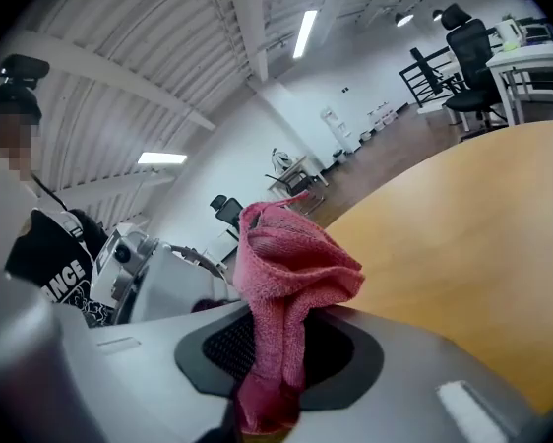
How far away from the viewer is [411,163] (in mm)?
1499

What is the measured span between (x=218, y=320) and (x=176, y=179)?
439.5 cm

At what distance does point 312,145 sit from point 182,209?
366.5cm

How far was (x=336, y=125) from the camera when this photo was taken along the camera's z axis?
3082 mm

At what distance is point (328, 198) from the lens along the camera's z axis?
8.167ft

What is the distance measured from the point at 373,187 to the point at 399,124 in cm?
247.3

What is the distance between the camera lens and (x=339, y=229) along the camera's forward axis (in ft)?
1.00

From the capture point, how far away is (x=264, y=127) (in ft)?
10.66

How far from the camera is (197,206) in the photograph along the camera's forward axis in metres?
3.62

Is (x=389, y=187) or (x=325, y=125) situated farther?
(x=325, y=125)

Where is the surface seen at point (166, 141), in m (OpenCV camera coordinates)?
(-2.289, -1.678, 2.513)

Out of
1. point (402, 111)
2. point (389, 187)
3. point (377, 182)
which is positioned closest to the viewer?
point (389, 187)

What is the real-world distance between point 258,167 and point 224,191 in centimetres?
101.2

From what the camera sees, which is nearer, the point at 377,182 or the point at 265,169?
the point at 377,182

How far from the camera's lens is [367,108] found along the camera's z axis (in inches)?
119.11

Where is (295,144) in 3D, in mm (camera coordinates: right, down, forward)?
(455, -1890, 3394)

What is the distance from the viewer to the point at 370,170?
6.994ft

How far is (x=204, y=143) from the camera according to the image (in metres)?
3.26

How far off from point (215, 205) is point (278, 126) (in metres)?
2.41

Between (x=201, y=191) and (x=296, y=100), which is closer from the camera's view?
(x=296, y=100)

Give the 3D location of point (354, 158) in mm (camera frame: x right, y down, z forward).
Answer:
(1725, -1429, 2936)

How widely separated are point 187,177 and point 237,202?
2038 mm

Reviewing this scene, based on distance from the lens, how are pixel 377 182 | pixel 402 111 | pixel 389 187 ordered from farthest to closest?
pixel 402 111 > pixel 377 182 > pixel 389 187
